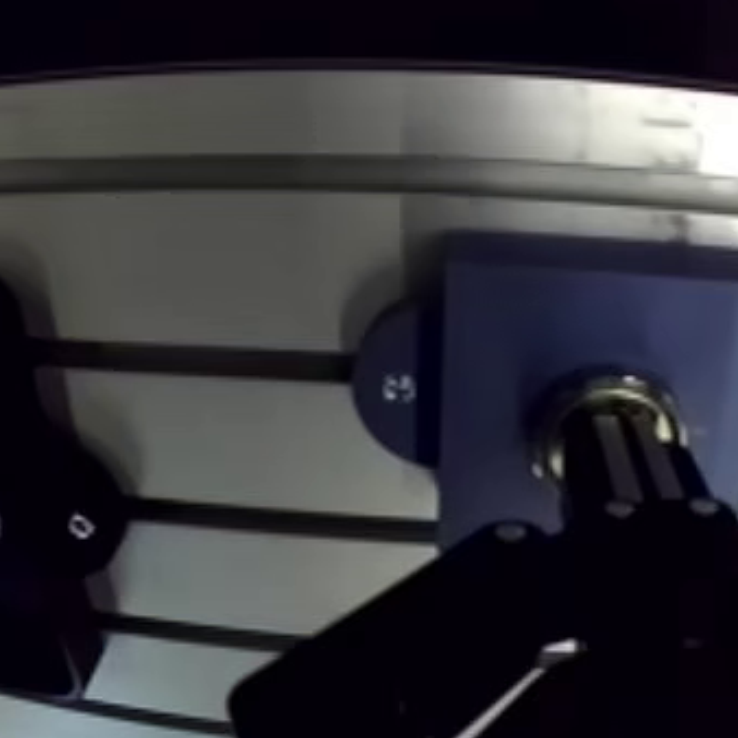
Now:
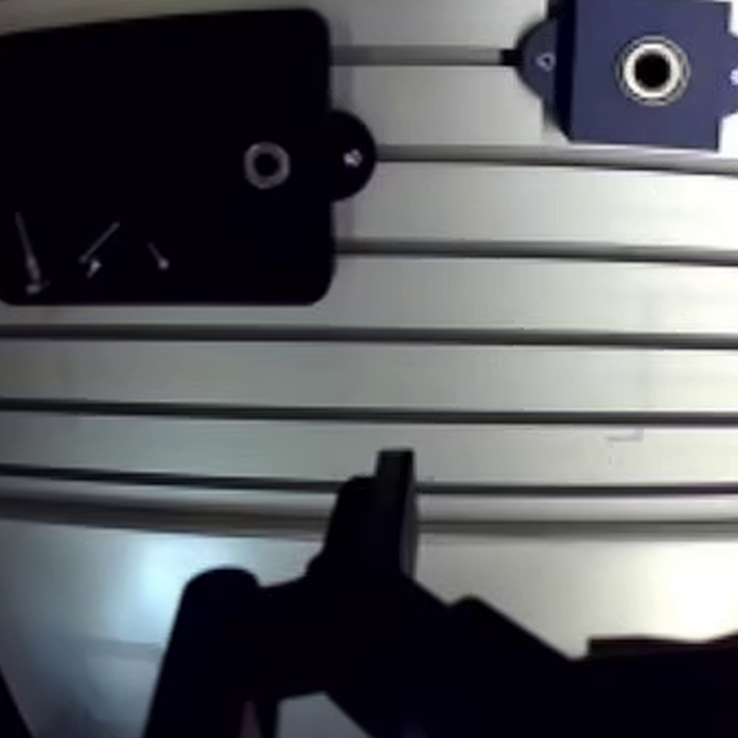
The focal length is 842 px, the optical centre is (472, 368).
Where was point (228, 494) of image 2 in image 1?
out of view
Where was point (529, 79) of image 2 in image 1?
[371, 416]
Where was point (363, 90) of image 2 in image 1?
[96, 410]
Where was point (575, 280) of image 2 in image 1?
hidden
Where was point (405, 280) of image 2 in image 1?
[208, 670]
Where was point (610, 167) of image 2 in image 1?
hidden
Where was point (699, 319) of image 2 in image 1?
hidden
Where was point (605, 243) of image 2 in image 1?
hidden
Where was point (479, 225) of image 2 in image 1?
[308, 618]
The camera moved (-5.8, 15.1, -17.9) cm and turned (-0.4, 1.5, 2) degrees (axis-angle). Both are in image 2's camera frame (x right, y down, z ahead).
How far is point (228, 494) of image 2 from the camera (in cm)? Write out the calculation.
Match in image 1: out of view, so can't triangulate
Depth ≈ 50.1 cm
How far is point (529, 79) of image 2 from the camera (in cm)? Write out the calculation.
Match in image 1: (371, 416)
Lens distortion: too large to triangulate
Depth ≈ 38.4 cm
